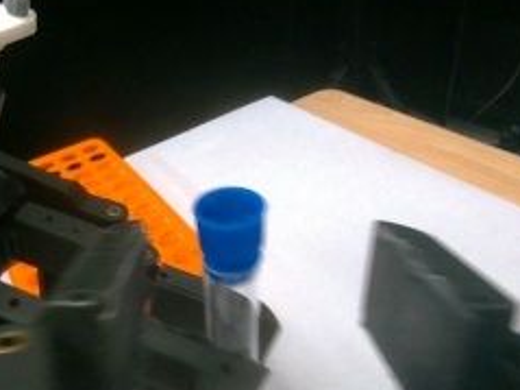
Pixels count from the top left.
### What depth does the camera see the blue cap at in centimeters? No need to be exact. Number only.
11

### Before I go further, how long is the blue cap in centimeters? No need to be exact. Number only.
2

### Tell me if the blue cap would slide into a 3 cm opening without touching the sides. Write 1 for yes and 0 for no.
1

